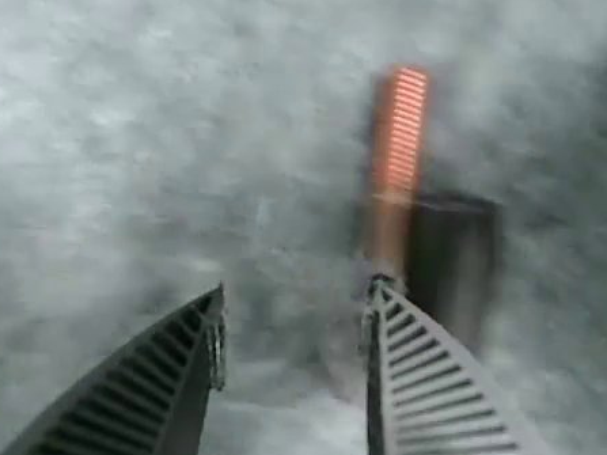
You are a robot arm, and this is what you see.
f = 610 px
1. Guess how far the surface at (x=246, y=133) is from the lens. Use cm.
16
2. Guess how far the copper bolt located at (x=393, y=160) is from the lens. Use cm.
15
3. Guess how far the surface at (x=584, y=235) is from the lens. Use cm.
15
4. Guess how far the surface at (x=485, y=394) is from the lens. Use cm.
10
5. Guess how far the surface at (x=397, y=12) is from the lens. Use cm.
15
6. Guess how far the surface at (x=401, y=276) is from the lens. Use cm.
14
